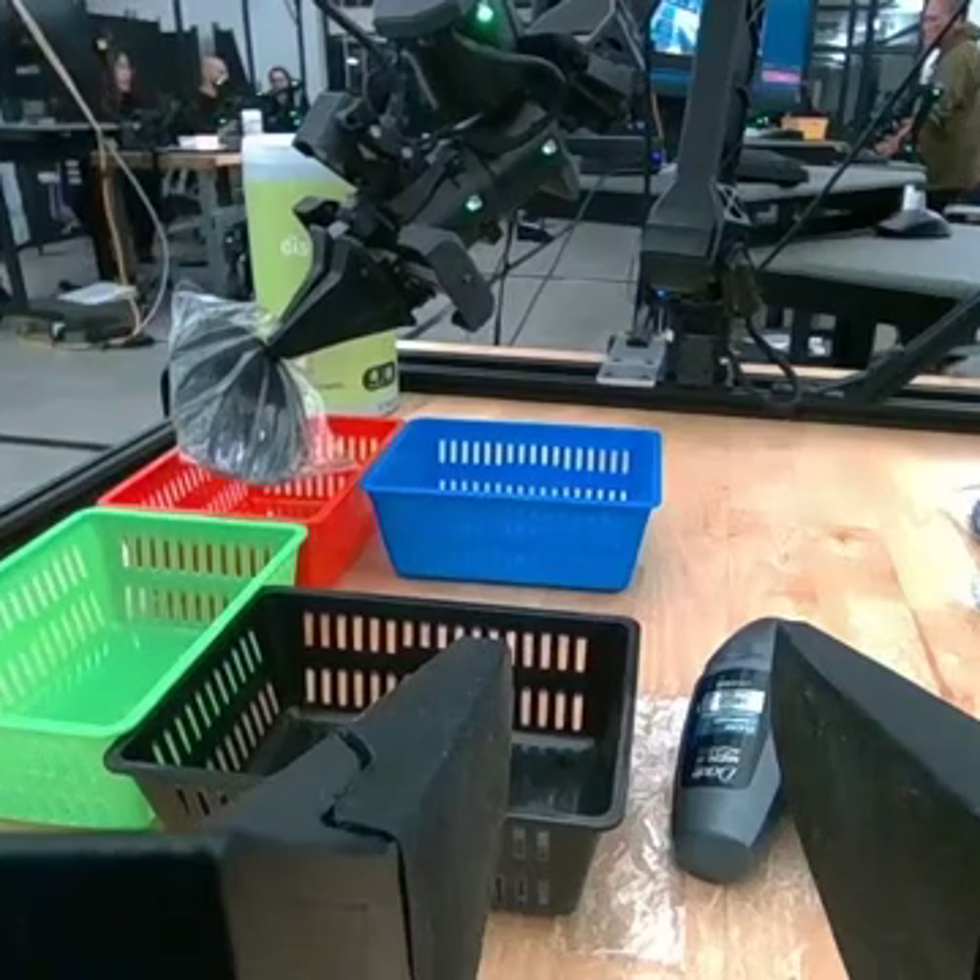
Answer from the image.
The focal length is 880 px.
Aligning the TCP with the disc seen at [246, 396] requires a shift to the left.
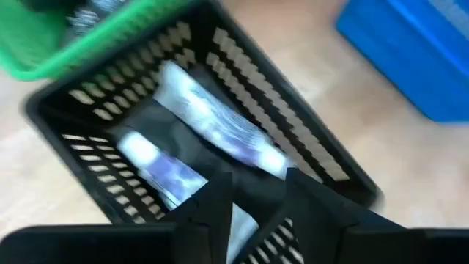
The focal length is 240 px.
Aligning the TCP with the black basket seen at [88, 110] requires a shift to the left.
